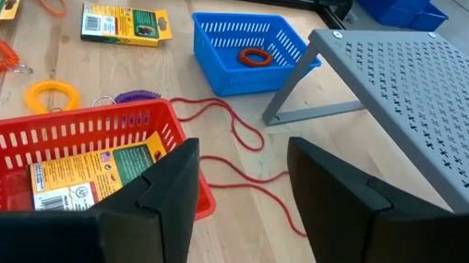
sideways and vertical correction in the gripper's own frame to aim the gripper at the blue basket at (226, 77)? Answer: 0.4 cm to the right / 4.4 cm down.
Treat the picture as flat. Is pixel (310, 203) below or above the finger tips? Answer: Below.
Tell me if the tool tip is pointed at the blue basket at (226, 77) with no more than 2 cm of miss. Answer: No.
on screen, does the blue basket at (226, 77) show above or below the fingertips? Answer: Above.
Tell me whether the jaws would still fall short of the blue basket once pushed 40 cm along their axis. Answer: No.
